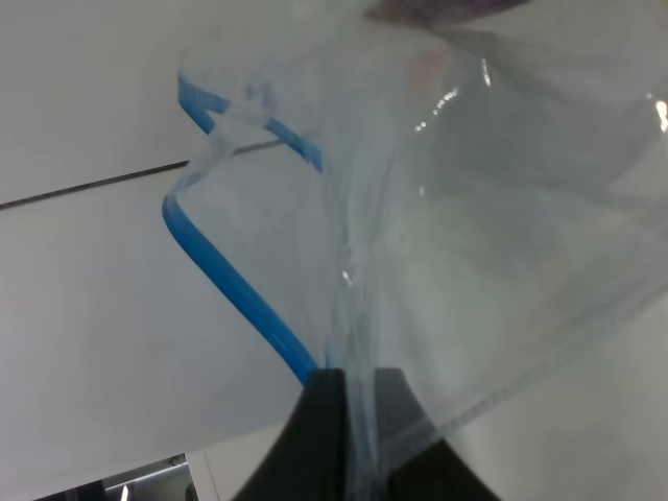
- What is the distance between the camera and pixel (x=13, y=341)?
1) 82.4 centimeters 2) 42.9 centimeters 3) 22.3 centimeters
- 2) 42.9 centimeters
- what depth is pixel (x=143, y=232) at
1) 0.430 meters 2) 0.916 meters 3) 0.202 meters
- 1) 0.430 meters
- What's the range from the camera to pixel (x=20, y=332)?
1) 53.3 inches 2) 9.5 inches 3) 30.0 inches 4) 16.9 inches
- 4) 16.9 inches
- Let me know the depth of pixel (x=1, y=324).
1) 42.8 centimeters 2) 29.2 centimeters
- 1) 42.8 centimeters
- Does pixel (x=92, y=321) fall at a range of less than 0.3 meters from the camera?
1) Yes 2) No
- 2) No
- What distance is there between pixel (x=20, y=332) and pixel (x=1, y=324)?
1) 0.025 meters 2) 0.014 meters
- 2) 0.014 meters
